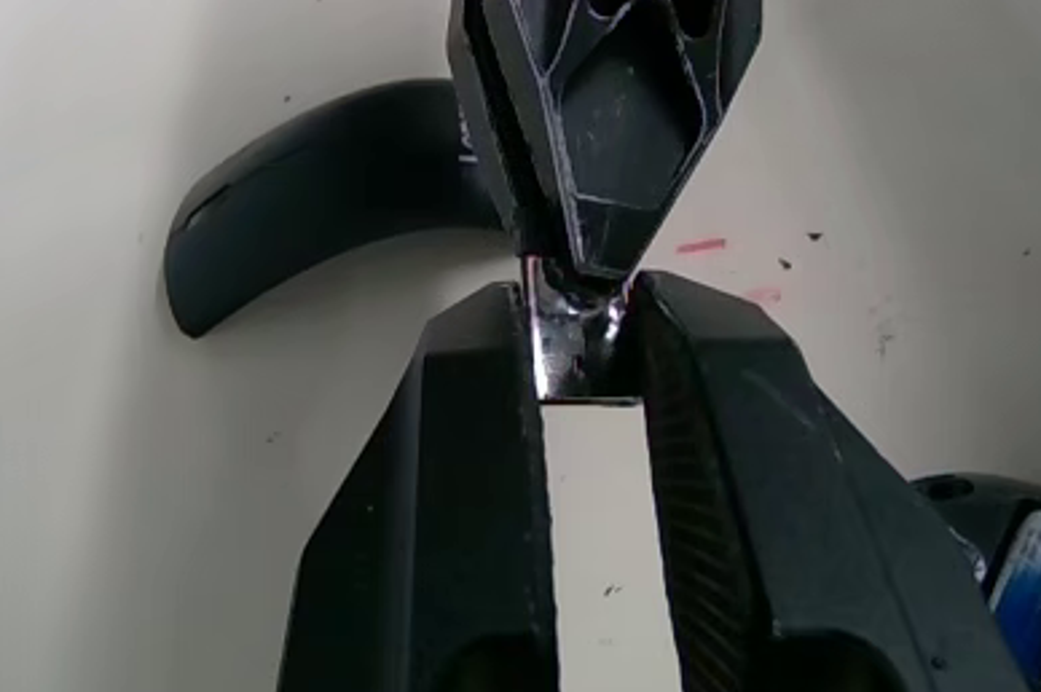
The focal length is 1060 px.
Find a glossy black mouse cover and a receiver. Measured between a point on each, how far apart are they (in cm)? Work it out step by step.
Glossy black mouse cover: at (315, 199), depth ≈ 25.0 cm
Receiver: at (578, 350), depth ≈ 9.7 cm
Difference across the image ≈ 5.0 cm
Depth difference = 25.0 - 9.7 = 15.3 cm
Distance = √(difference across the image² + depth difference²) = √(5.0² + 15.3²) = 16.1 cm
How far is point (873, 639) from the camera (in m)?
0.058
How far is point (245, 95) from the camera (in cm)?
33.3
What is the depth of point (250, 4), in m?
0.365
